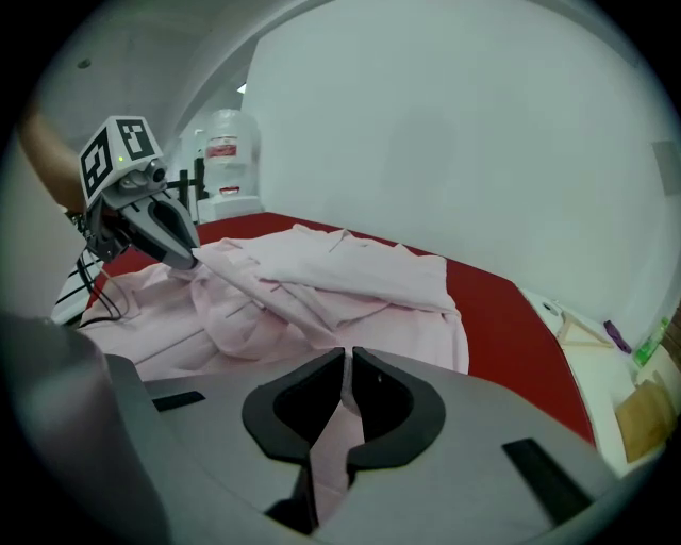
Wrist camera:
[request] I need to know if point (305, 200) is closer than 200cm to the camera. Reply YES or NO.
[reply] YES
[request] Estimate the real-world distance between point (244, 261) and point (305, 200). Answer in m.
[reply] 0.499
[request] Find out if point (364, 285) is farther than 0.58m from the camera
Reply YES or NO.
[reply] NO
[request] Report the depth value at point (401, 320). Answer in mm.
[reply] 203
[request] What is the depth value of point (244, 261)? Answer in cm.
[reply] 28.9
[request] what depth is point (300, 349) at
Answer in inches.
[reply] 5.8
